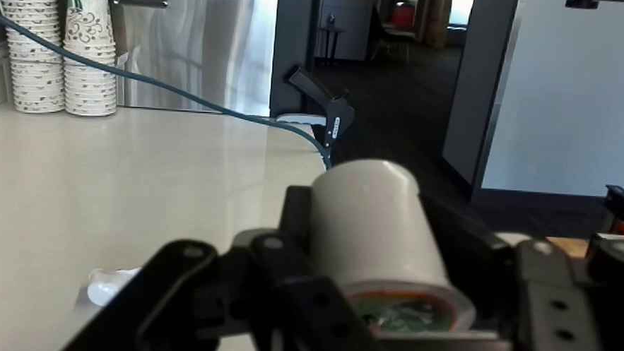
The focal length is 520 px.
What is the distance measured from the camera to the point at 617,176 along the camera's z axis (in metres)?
2.753

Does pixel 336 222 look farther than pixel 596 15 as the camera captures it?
No

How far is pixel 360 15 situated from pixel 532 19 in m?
3.534

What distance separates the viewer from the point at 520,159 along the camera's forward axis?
269.5 cm

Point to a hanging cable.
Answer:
(144, 80)

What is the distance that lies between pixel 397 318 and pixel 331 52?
19.649ft

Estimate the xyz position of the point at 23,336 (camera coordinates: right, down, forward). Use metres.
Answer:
(-0.223, 0.125, 0.384)

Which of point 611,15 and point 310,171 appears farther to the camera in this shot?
point 611,15

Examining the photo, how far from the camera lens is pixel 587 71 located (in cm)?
254.3

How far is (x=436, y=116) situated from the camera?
169.15 inches

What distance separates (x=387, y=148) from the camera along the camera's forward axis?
3.411 metres

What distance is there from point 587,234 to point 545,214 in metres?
0.212

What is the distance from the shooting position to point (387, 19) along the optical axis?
6.076m

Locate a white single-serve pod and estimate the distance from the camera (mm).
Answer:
[380,232], 141 mm

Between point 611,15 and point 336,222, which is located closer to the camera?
point 336,222

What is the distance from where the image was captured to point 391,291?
0.130 m

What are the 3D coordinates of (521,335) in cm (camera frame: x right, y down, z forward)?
(3.5, 2.7, 9.2)

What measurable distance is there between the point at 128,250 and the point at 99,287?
3.73 inches

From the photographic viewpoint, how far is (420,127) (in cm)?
394.2
